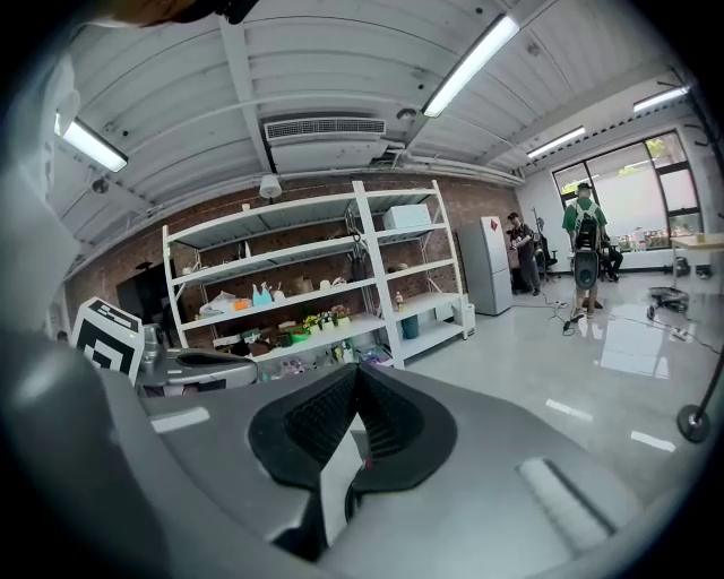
At what distance from the camera does the surface at <496, 284> appear in m? Number only.
Answer: 1.99
How far are the surface at <414, 239> and the surface at <496, 284> from each other in m? Number only.
Answer: 1.31
Need the farther of the surface at <361, 300> and the surface at <448, 370> from the camera.
Answer: surface at <361, 300>
If I'm looking through this camera, how far away is the surface at <414, 239> in m? Number only.
Answer: 2.17
Which is further off, the surface at <476, 386> or the surface at <306, 154>?
Answer: surface at <306, 154>
What's the camera's distance to the surface at <427, 192> in m? Number only.
Answer: 1.59
